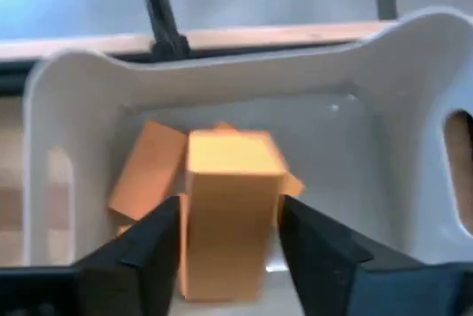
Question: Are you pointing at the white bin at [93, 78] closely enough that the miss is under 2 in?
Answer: No

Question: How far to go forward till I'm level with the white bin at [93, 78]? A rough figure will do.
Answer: 2 in

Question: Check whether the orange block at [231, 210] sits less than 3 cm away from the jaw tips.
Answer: Yes

